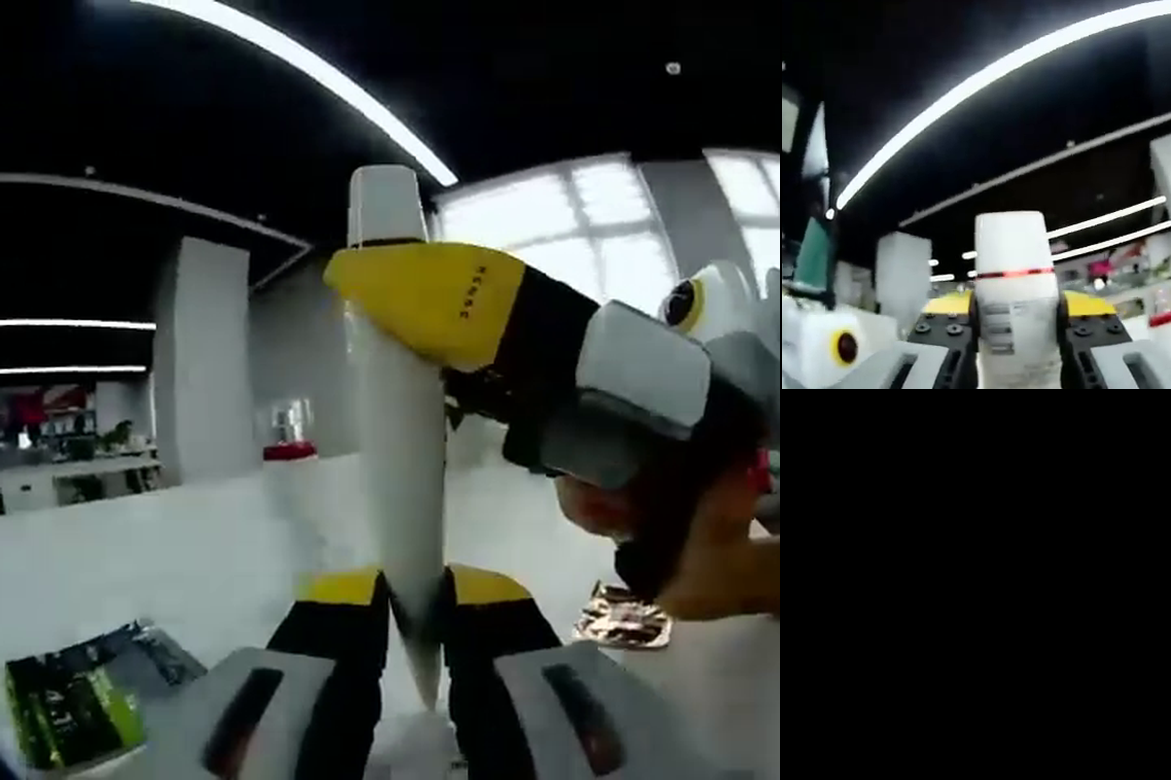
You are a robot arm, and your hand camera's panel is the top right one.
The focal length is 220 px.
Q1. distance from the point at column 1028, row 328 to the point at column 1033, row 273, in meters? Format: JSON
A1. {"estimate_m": 0.026}

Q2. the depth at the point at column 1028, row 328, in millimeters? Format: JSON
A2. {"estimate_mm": 77}

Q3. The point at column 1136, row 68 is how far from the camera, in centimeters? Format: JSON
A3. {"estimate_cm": 148.0}

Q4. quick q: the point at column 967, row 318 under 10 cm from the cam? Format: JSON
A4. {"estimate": true}

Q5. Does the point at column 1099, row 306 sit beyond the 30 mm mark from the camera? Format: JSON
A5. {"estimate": true}

